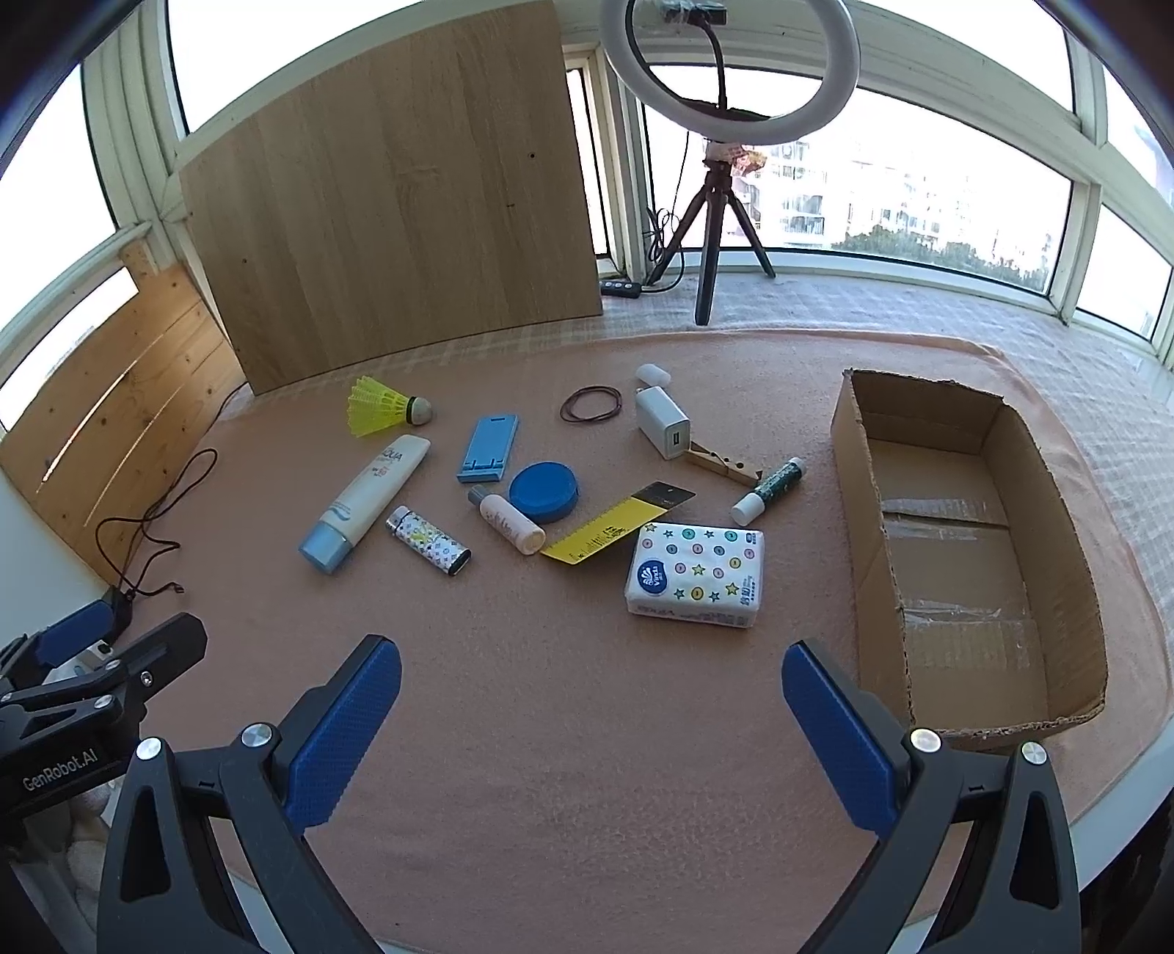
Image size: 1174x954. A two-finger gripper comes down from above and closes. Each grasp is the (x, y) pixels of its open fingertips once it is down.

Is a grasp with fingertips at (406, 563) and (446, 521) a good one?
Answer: Yes

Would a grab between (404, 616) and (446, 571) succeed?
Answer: No

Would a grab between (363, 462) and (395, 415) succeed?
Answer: No

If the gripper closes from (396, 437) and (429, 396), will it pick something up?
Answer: Yes

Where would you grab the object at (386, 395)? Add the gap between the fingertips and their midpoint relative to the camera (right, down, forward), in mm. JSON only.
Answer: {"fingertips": [[384, 433], [413, 391]], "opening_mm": 63, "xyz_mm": [-184, -96, 407]}

